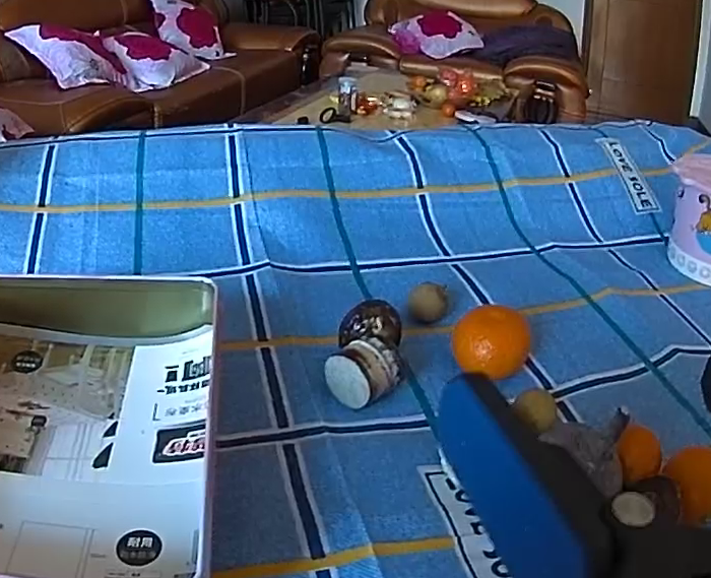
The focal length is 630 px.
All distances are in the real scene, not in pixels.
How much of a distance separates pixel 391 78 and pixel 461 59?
1.012 meters

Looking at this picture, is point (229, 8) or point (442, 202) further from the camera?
point (229, 8)

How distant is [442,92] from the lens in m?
2.070

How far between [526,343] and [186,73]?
2580 mm

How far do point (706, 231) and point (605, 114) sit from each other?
4.073m

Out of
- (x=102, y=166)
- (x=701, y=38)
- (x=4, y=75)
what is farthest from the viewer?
(x=701, y=38)

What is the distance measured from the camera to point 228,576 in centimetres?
23.1

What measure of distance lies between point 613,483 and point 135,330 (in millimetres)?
272

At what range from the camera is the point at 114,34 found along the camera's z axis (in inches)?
99.69

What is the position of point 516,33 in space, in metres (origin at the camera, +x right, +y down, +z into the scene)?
(1.018, -1.429, 3.364)

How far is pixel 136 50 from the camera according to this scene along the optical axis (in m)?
2.410

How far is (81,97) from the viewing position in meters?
1.919

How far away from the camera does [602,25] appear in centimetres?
382.3

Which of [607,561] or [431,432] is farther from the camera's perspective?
[431,432]

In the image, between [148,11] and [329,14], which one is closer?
[148,11]

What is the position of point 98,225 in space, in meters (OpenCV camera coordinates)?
(-0.195, -0.047, 0.442)

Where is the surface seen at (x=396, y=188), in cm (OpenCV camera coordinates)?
(3.6, -8.3, 51.9)

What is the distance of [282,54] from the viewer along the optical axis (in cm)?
319.9

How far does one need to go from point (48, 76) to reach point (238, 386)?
2.271m

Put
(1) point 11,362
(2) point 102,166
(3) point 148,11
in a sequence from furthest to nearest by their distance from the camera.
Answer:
(3) point 148,11
(2) point 102,166
(1) point 11,362

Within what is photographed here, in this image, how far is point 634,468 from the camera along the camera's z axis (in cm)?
27.0

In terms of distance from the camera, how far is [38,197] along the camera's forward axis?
0.441 metres

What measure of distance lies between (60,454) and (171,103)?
2.245 metres
